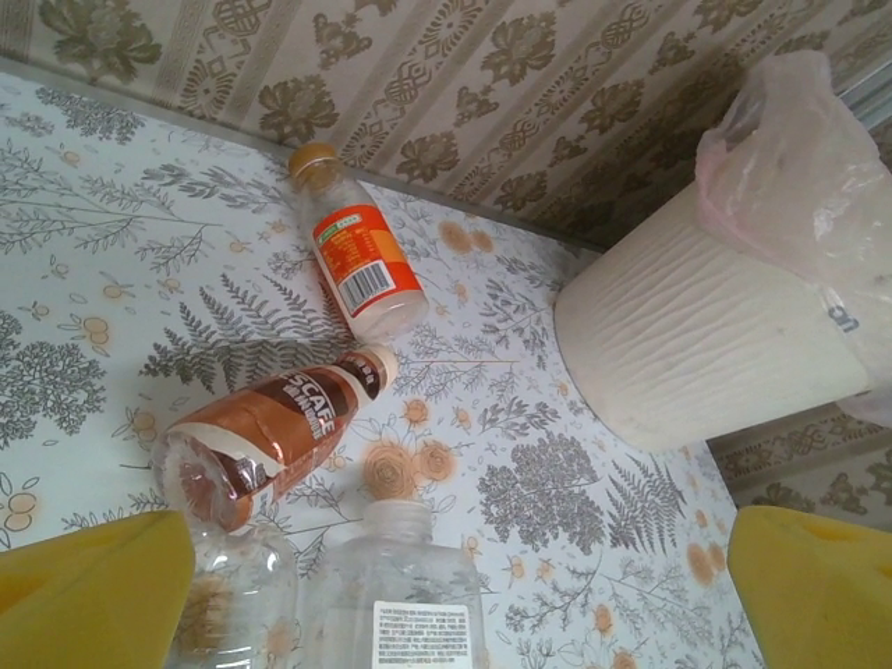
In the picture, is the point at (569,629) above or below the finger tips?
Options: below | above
below
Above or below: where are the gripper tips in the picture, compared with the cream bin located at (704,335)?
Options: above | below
below
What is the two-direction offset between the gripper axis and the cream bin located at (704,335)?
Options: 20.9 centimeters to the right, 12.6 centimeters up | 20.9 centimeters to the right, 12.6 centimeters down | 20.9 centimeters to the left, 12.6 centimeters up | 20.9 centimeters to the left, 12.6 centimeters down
20.9 centimeters to the right, 12.6 centimeters down
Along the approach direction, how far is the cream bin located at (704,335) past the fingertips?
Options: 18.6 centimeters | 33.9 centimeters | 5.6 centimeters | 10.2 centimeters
33.9 centimeters
